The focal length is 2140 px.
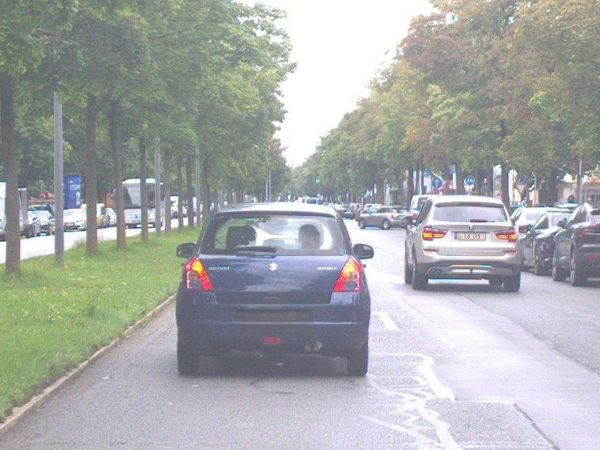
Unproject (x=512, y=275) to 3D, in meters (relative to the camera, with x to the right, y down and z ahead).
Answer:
(3.58, 0.85, 36.00)

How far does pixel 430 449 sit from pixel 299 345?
4077 mm

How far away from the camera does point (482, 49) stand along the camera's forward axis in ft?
225

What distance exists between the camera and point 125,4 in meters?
26.0

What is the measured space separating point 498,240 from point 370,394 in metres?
18.9

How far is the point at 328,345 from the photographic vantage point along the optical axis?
57.3 feet

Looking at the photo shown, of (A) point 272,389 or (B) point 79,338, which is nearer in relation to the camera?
(A) point 272,389

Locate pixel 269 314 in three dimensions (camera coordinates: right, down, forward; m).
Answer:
(-0.25, 0.72, 17.42)

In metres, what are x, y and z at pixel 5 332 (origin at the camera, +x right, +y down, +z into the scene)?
(-2.88, 1.04, 20.97)

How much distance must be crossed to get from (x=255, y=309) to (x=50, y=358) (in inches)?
67.6

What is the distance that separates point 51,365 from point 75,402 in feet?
2.30

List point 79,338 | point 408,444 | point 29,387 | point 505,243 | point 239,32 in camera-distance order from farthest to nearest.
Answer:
point 239,32 → point 505,243 → point 79,338 → point 29,387 → point 408,444

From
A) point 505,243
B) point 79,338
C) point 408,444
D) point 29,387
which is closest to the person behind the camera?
point 408,444

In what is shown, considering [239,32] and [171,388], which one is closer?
[171,388]

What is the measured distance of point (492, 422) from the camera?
1486cm

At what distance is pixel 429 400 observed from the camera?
1652 centimetres

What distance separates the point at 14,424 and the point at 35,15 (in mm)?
12610

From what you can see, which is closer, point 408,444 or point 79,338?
point 408,444

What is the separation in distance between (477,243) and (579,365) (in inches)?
619

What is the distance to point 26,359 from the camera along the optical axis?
17.3 metres

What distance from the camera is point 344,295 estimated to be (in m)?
17.5

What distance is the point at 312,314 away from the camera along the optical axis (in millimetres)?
17449

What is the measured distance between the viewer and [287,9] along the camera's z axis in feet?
145
